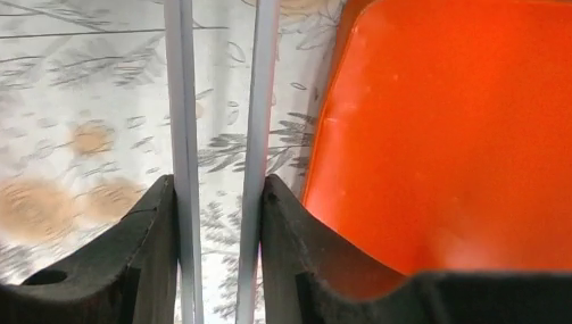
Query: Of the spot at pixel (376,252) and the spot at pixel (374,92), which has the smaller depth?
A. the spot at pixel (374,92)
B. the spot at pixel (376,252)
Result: A.
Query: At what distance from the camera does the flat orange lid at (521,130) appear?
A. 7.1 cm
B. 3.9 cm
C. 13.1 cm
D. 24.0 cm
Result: D.
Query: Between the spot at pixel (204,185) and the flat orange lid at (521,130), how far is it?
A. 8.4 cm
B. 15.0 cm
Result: B.
